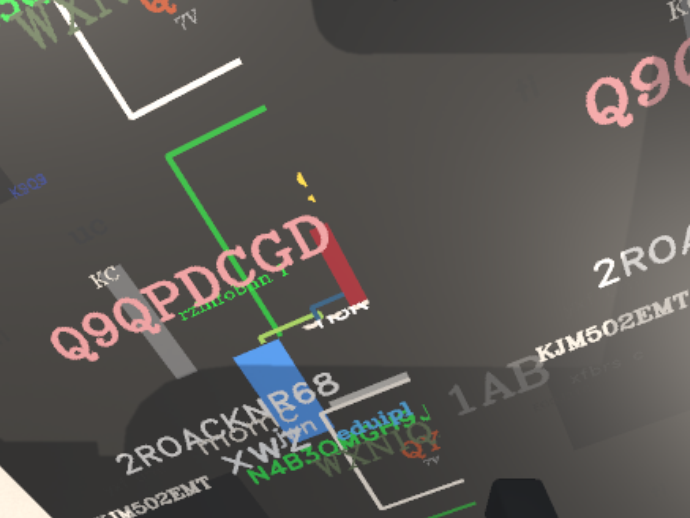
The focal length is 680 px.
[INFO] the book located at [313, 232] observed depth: 0.099m.
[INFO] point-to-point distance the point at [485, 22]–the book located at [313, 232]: 0.036m.
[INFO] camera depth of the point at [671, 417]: 0.124m.
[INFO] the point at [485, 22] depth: 0.086m.
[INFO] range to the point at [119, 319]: 0.103m.
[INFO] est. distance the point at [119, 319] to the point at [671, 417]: 0.096m.
